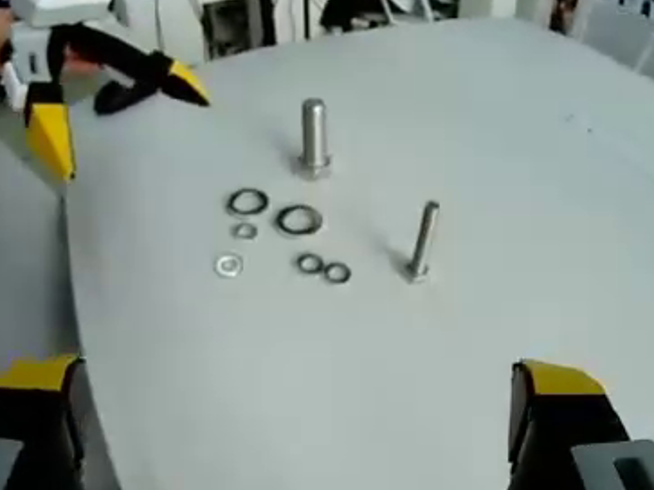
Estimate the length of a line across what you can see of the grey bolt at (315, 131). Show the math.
True size ≈ 6.9 cm
Edge pixels: (315, 99), (315, 179)
Apparent size = 179 - 99 = 80 px
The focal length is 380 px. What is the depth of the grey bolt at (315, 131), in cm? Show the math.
Distance = focal length * true size / apparent size = 380 * 6.9 / 80 = 32.8 cm
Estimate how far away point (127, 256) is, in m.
0.27
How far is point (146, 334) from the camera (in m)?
0.22
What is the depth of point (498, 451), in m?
0.14
